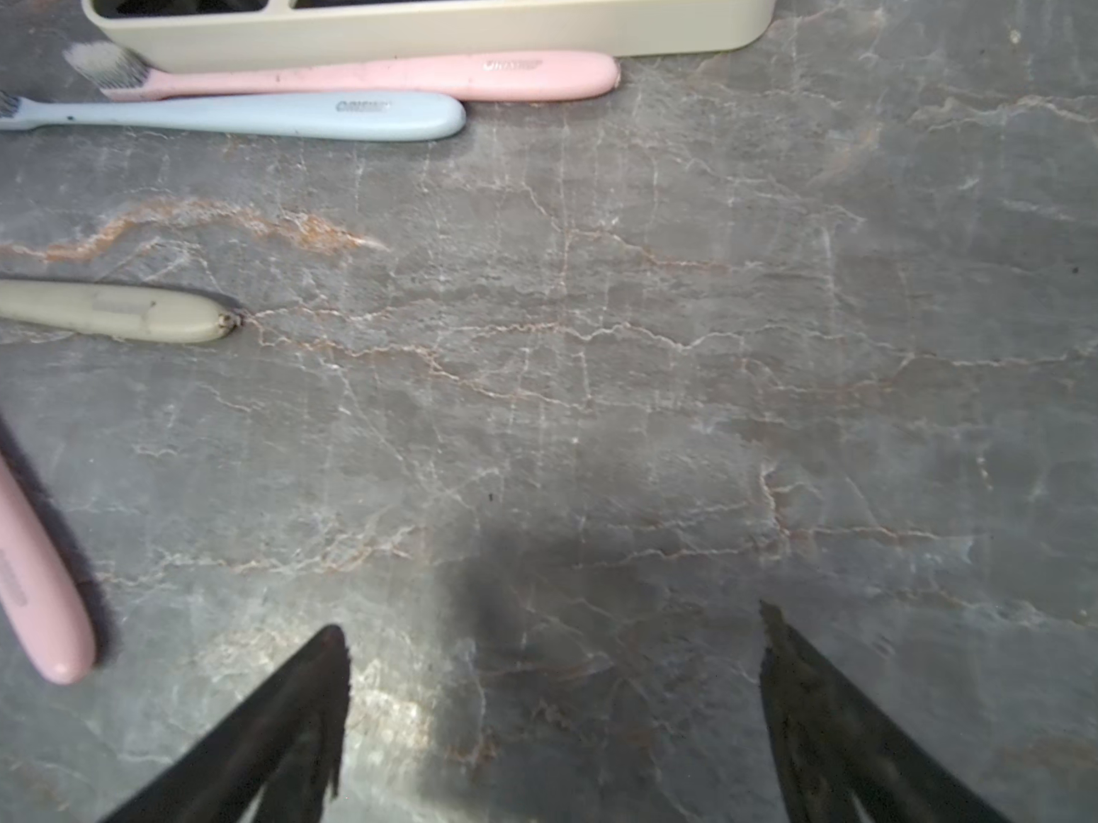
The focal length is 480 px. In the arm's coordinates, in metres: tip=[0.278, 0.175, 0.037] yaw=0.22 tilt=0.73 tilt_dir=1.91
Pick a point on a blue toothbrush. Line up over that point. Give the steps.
Blue toothbrush: pixel (235, 115)
Where the gripper would land: (565, 629)
Gap right in the image ≈ -0.110 m
Gap up in the image ≈ 0.145 m
Image right, in the arm's axes = (cos(yaw), sin(yaw)) = (cos(0.22), sin(0.22)) = (0.976, 0.218)
Image up, in the arm's axes = (-sin(yaw), cos(yaw)) = (-0.218, 0.976)
Move = gap right × image right + gap up × image up = -0.110 × (0.976, 0.218) + 0.145 × (-0.218, 0.976) = (-0.139, 0.118) m
Goal = tip + move = (0.278, 0.175) + (-0.139, 0.118) = (0.139, 0.293) m
Distance to move = √((-0.139)² + 0.118²) = 0.182 m
Lined up to begin with (within 0.02 m)? 0.182 ≥ 0.02, so no
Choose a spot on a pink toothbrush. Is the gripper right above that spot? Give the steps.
Pink toothbrush: pixel (382, 75)
Where the gripper would land: (565, 629)
Gap right in the image ≈ -0.059 m
Gap up in the image ≈ 0.155 m
Image right, in the arm's axes = (cos(yaw), sin(yaw)) = (cos(0.22), sin(0.22)) = (0.976, 0.218)
Image up, in the arm's axes = (-sin(yaw), cos(yaw)) = (-0.218, 0.976)
Move = gap right × image right + gap up × image up = -0.059 × (0.976, 0.218) + 0.155 × (-0.218, 0.976) = (-0.091, 0.138) m
Goal = tip + move = (0.278, 0.175) + (-0.091, 0.138) = (0.187, 0.313) m
Distance to move = √((-0.091)² + 0.138²) = 0.165 m
Lined up (within 0.02 m)? 0.165 ≥ 0.02, so no
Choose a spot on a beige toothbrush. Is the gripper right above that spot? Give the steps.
Beige toothbrush: pixel (87, 310)
Where the gripper would land: (565, 629)
Gap right in the image ≈ -0.149 m
Gap up in the image ≈ 0.082 m
Image right, in the arm's axes = (cos(yaw), sin(yaw)) = (cos(0.22), sin(0.22)) = (0.976, 0.218)
Image up, in the arm's axes = (-sin(yaw), cos(yaw)) = (-0.218, 0.976)
Move = gap right × image right + gap up × image up = -0.149 × (0.976, 0.218) + 0.082 × (-0.218, 0.976) = (-0.163, 0.048) m
Goal = tip + move = (0.278, 0.175) + (-0.163, 0.048) = (0.115, 0.223) m
Distance to move = √((-0.163)² + 0.048²) = 0.170 m
Lined up (within 0.02 m)? 0.170 ≥ 0.02, so no
